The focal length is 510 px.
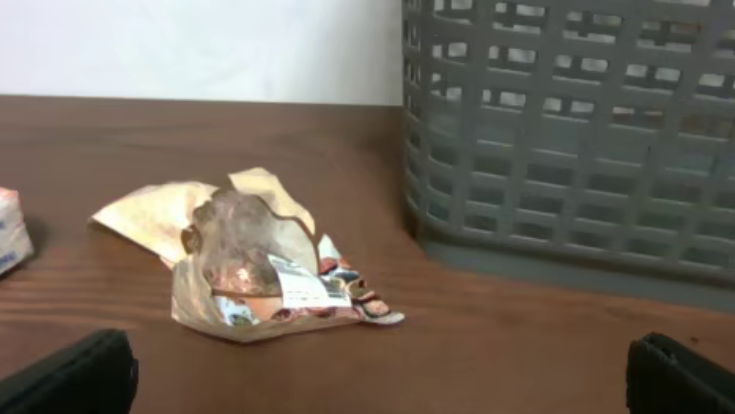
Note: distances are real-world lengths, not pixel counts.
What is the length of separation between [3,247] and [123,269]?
0.073 m

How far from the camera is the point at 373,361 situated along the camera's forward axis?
1.005 feet

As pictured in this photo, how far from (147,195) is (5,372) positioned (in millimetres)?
132

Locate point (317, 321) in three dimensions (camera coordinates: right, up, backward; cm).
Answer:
(-3.0, -6.8, -30.9)

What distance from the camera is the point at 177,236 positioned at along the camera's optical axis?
1.166ft

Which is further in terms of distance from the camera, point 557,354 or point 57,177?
point 57,177

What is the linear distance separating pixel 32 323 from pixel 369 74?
418mm

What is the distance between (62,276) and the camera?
13.83 inches

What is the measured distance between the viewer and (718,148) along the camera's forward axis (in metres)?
0.268

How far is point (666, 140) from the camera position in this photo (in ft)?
0.906

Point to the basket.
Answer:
(628, 107)

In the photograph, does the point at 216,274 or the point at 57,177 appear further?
the point at 57,177

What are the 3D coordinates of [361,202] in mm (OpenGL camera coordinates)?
(-5, 5, -445)

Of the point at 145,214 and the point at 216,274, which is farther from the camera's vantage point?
the point at 145,214

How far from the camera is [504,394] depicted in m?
0.292

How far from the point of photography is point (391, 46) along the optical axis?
0.581 meters

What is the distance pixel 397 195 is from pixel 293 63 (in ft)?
0.772

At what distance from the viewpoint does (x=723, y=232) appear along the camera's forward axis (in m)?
0.303
